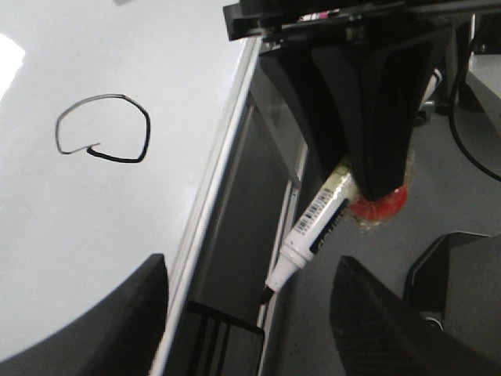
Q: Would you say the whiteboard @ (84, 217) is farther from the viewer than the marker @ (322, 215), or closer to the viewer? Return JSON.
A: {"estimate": "farther"}
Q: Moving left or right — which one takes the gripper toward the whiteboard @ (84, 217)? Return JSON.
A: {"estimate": "left"}
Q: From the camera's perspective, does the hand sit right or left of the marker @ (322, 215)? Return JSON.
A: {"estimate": "left"}
